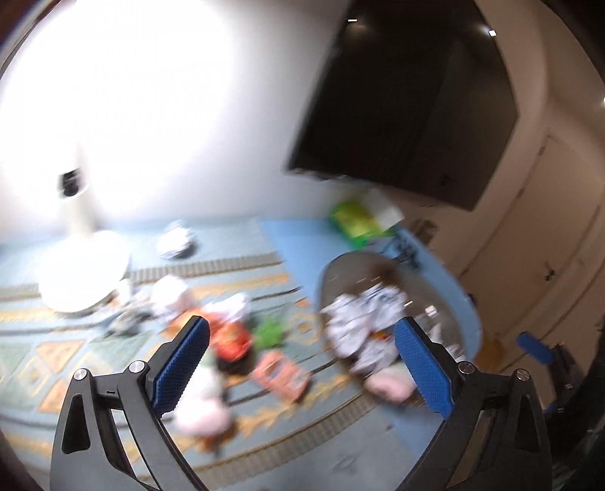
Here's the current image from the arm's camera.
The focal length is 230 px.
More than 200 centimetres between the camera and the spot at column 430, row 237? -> no
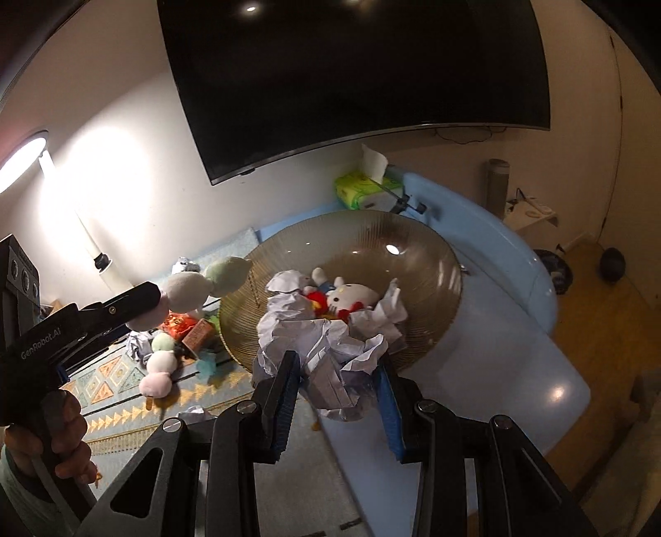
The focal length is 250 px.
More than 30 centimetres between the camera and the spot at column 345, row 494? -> no
